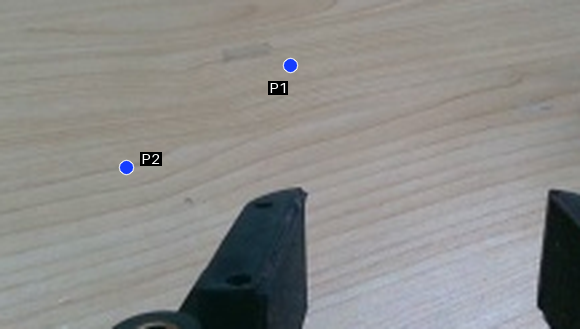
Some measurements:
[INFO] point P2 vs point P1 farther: Point P1.
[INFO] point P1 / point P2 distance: 0.09 metres.
